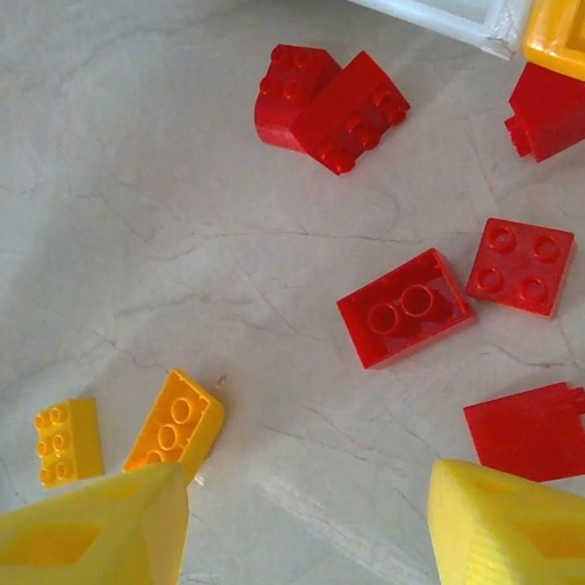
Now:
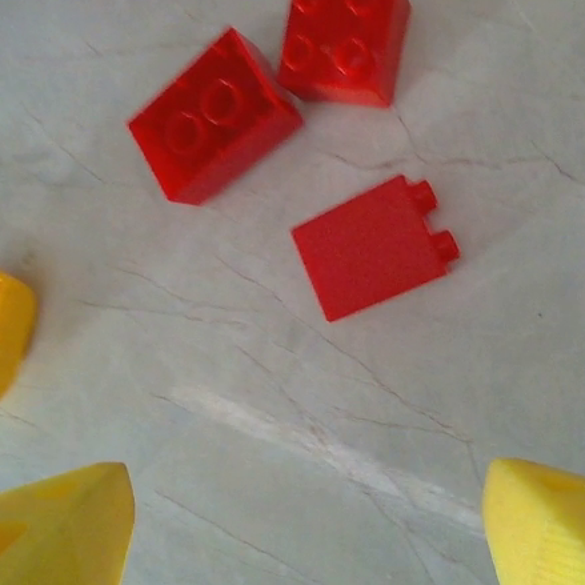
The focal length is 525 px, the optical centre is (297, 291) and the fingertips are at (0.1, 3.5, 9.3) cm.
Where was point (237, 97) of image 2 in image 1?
[431, 299]
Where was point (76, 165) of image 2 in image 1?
[275, 314]
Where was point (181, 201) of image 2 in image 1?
[371, 368]
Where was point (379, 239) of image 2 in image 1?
[540, 430]
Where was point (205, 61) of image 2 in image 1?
[408, 269]
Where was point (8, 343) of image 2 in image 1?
[199, 449]
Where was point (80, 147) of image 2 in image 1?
[280, 301]
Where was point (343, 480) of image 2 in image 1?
out of view
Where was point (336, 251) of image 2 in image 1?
[501, 432]
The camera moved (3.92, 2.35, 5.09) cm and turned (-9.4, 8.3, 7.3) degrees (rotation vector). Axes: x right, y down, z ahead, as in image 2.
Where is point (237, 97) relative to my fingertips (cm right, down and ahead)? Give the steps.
Same point in image 1: (431, 299)
Lens distortion: small
With the camera's turn undone = (431, 299) rotated by (9.4, -8.3, -7.3) degrees = (348, 201)
Shift in x = 348 − 237 = 111 px
Pixels from centre = 348 − 297 = 51 px
Depth = (focal length × move right − pixels from centre × move ahead) / shift = (525 × 3.92 − 51 × 5.09) / 111 = (2058 − 259.59) / 111 = 1798.41 / 111 = 16.2 cm
Right of the camera = (x − centre x) × depth / focal length = (237 − 297) × 16.2 / 525 = -1.9 cm
Down from the camera = (y − centre y) × depth / focal length = (97 − 291) × 16.2 / 525 = -6.0 cm
Offset = (right, down, depth) − fingertips = (-1.9, -6.0, 16.2) − (0.1, 3.5, 9.3) = (-2.0, -9.5, 6.9) cm
Would the fingertips close on that exact spot? no
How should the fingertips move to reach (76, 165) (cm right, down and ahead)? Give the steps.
Same point in image 1: (275, 314)
Lens distortion: small
With the camera's turn undone = (275, 314) rotated by (9.4, -8.3, -7.3) degrees = (195, 235)
Shift in x = 195 − 76 = 119 px
Pixels from centre = 195 − 297 = -102 px
Depth = (focal length × move right − pixels from centre × move ahead) / shift = (525 × 3.92 − (-102) × 5.09) / 119 = (2058 − (-519.18)) / 119 = 2577.18 / 119 = 21.7 cm
Right of the camera = (x − centre x) × depth / focal length = (76 − 297) × 21.7 / 525 = -9.1 cm
Down from the camera = (y − centre y) × depth / focal length = (165 − 291) × 21.7 / 525 = -5.2 cm
Offset = (right, down, depth) − fingertips = (-9.1, -5.2, 21.7) − (0.1, 3.5, 9.3) = (-9.2, -8.7, 12.4) cm
Would the fingertips close on that exact spot? no
